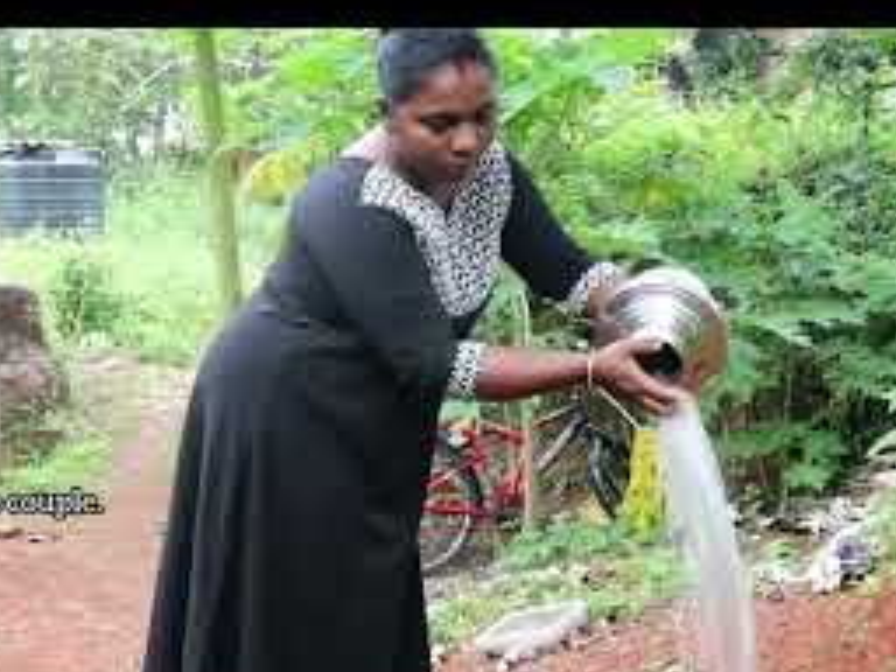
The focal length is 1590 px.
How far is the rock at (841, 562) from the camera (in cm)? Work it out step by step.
Edges: (809, 586), (874, 536)
Actual span ≈ 16.1 cm
Span in the image = √((874 − 809)² + (586 − 536)²) = 82 px
Depth = focal length × actual span ÷ span in the image = 1590 × 16.1 ÷ 82 = 312.2 cm
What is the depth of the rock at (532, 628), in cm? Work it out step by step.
Edges: (474, 649), (590, 616)
Actual span ≈ 26.1 cm
Span in the image = √((590 − 474)² + (649 − 616)²) = 121 px
Depth = focal length × actual span ÷ span in the image = 1590 × 26.1 ÷ 121 = 343.0 cm
